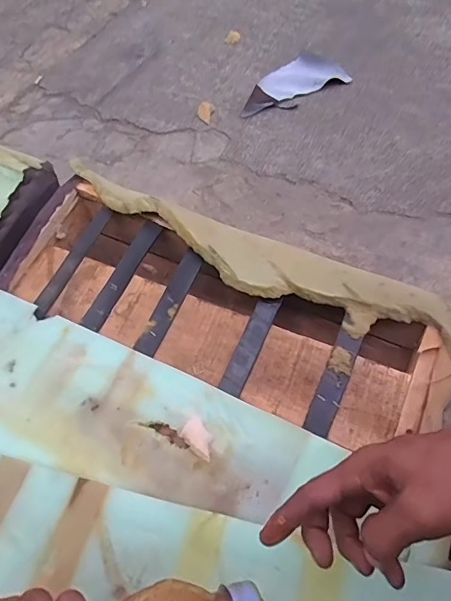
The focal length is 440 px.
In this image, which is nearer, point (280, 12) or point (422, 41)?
point (422, 41)

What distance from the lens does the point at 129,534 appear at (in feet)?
1.338

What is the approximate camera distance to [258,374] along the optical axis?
0.509m

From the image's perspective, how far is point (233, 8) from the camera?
135.9cm

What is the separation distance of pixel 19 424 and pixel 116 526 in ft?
0.520

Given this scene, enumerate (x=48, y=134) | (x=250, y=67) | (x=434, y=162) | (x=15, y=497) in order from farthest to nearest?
(x=250, y=67)
(x=48, y=134)
(x=434, y=162)
(x=15, y=497)

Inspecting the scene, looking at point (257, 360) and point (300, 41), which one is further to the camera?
point (300, 41)

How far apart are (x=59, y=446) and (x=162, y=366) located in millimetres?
130

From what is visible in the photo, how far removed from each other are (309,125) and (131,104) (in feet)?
1.462

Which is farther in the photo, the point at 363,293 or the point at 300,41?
the point at 300,41

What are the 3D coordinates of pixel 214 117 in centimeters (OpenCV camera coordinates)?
(-2.4, -43.0, 102.2)

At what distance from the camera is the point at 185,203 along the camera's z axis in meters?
0.886

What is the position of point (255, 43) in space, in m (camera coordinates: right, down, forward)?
(0.088, -0.737, 1.226)

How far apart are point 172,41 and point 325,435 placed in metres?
1.227

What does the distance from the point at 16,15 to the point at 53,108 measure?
0.594 metres

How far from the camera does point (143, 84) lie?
1129 mm

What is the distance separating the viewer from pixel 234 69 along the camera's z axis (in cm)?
114.9

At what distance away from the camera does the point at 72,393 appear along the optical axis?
50.5cm

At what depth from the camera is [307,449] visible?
0.446m

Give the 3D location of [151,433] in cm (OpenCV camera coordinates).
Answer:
(-7.7, 14.0, 48.1)

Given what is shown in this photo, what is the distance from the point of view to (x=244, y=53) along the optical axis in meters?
1.193

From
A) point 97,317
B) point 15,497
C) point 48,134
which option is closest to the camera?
point 15,497

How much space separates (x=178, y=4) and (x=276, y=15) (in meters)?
0.343
